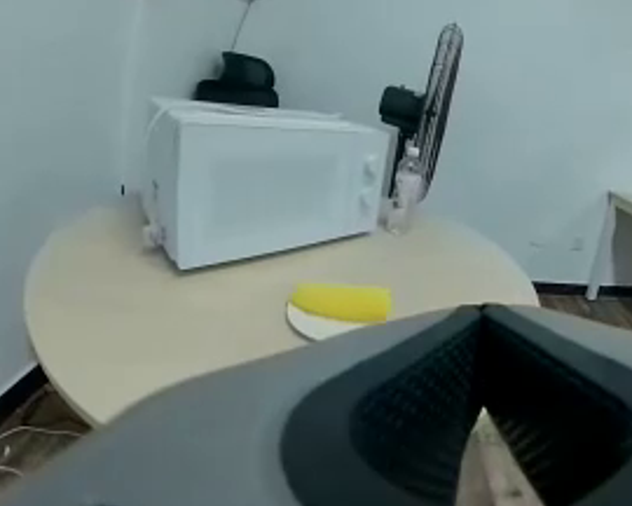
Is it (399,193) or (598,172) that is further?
(598,172)

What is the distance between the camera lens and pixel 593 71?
1.361m

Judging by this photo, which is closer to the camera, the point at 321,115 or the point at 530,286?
the point at 530,286

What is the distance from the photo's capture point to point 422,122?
1.324 meters

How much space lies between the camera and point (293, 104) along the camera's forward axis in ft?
6.225

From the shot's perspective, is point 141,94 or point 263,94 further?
point 263,94

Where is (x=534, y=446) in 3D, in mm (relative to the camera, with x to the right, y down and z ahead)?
(51, 56, 82)

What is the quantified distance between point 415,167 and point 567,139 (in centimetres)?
140.2

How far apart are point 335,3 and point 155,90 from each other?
1.015 meters

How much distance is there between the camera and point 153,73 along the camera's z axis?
1.349 m

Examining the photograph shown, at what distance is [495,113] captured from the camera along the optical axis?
5.343 feet

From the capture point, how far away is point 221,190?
62.9 centimetres

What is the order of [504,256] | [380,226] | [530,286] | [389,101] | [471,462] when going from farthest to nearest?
1. [389,101]
2. [380,226]
3. [504,256]
4. [530,286]
5. [471,462]

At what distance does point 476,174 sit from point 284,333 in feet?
5.344

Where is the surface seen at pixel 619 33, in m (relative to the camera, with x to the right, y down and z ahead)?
(1.654, -1.188, 1.216)

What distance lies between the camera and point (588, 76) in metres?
1.381

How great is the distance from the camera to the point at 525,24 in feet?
4.522

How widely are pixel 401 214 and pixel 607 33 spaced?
1781mm

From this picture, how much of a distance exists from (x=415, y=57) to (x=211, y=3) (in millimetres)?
1047

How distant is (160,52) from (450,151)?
4.813 ft

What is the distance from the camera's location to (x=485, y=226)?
191.5cm

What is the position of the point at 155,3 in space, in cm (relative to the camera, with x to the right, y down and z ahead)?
(-69.2, -86.2, 119.6)

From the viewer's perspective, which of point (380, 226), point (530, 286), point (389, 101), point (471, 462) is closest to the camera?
point (471, 462)
